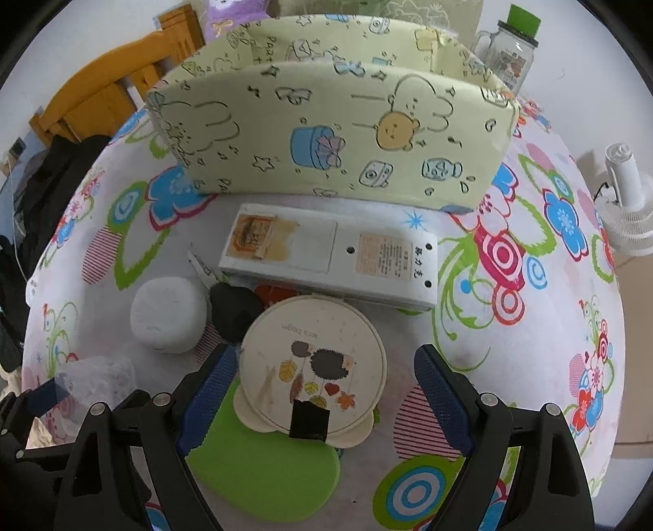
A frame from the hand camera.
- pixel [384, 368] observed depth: 0.119 m
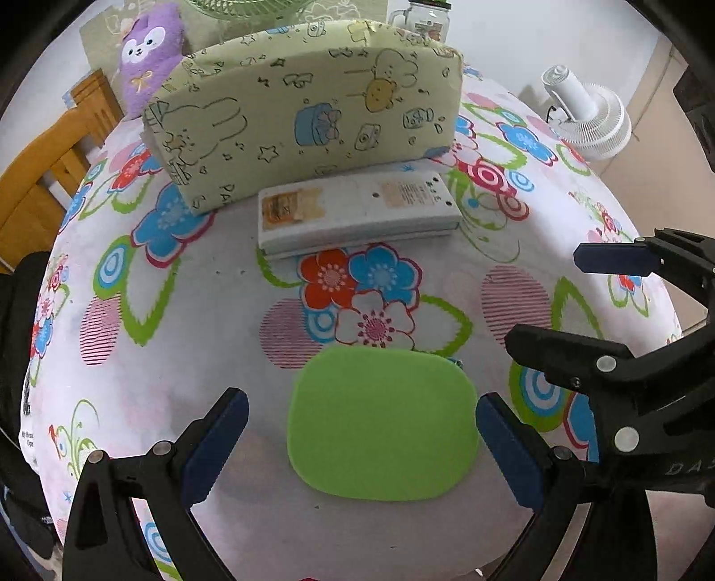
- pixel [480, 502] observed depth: 0.108 m
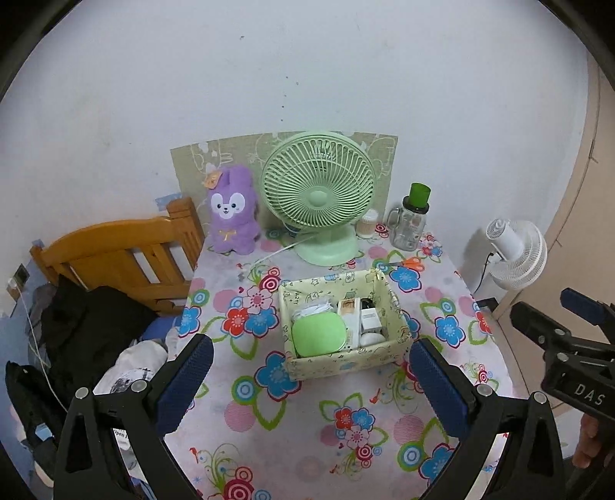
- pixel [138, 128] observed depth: 0.406 m
